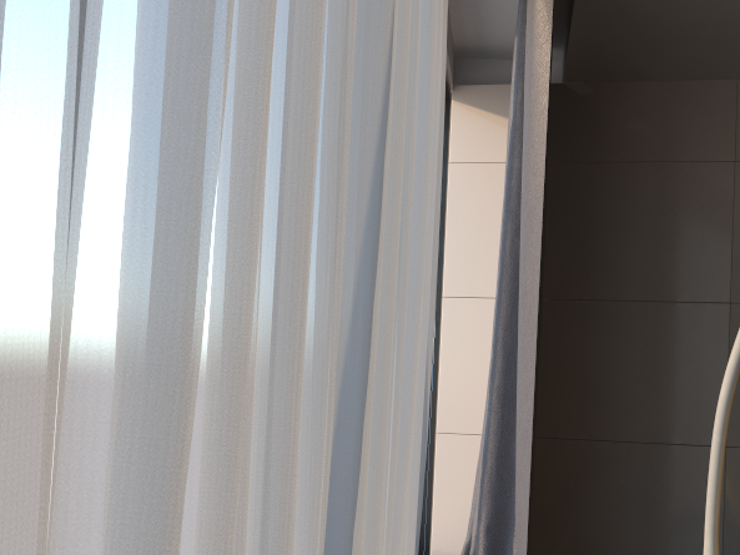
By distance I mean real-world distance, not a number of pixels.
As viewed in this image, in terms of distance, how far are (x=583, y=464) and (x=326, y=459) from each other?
3.89 m

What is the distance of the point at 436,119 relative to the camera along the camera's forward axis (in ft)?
11.9

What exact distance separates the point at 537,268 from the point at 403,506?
92 cm

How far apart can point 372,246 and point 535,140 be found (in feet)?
5.56

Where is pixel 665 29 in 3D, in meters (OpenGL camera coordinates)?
(1.27, 1.07, -4.65)

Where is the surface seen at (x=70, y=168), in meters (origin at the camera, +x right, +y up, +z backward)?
(-0.19, 0.07, -0.75)

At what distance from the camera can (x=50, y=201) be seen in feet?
2.39

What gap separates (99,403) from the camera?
85 cm

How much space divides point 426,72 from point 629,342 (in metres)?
2.55

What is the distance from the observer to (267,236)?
1370 mm

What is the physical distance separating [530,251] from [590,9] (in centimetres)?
148

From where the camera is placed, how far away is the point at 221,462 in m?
1.08

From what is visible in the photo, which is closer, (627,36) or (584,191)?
(627,36)

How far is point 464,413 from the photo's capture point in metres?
5.54

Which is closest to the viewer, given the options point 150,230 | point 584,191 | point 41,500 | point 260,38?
point 41,500

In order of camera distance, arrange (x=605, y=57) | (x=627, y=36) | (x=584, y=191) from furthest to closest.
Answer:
(x=584, y=191), (x=605, y=57), (x=627, y=36)

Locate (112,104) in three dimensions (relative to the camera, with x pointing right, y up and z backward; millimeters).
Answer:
(-189, 129, -879)

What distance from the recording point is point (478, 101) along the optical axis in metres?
5.71

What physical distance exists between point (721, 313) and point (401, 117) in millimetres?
3115

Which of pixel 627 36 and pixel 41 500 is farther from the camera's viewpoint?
pixel 627 36

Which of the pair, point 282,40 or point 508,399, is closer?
point 282,40

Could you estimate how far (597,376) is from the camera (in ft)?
17.4

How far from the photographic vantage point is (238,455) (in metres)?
1.10
